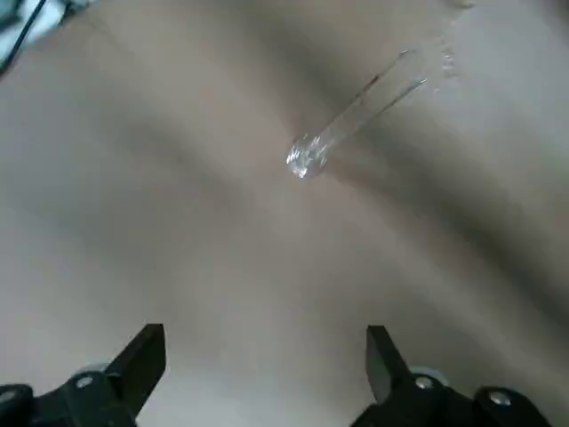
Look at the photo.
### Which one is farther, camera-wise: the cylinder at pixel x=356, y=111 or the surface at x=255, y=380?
The cylinder at pixel x=356, y=111

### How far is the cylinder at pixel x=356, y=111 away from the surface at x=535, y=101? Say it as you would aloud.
Forty-two centimetres

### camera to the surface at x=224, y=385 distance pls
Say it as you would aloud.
Forty-three centimetres

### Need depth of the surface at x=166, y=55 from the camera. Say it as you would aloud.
Forty-six centimetres

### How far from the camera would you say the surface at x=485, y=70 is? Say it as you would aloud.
Sixty-five centimetres

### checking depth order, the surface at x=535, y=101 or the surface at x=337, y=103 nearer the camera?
The surface at x=337, y=103

